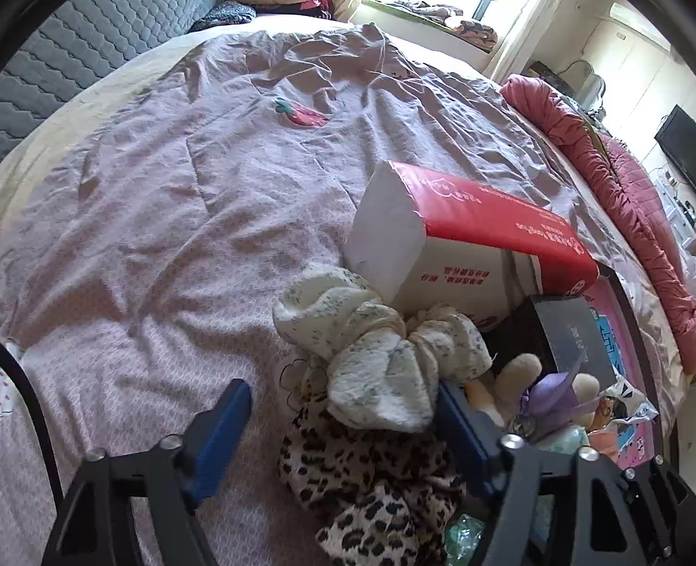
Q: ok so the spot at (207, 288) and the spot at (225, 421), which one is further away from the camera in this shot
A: the spot at (207, 288)
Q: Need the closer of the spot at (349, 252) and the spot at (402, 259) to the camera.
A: the spot at (402, 259)
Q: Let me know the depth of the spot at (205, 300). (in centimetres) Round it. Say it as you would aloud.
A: fifteen centimetres
